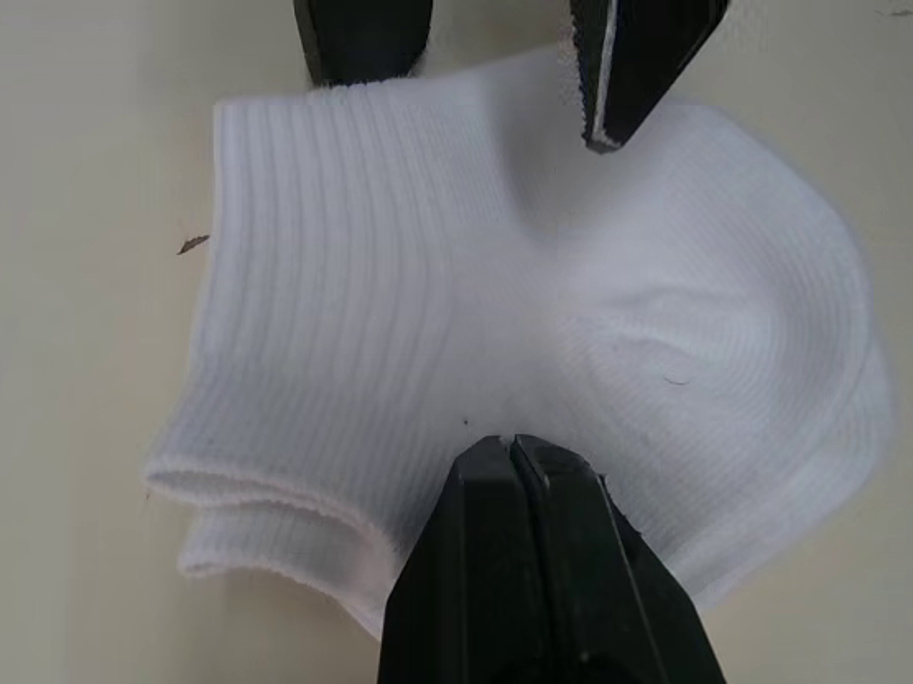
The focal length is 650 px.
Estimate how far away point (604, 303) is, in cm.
10.9
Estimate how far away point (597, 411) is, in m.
0.101
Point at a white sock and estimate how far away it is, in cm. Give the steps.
Pixel: (440, 278)
Edges: (191, 367), (867, 302)
Size in the image = sqrt((867 - 191)^2 + (367 - 302)^2) = 679 px
True size: about 10.6 cm
Distance = focal length * true size / size in the image = 650 * 10.6 / 679 = 10.1 cm
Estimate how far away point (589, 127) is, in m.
0.090
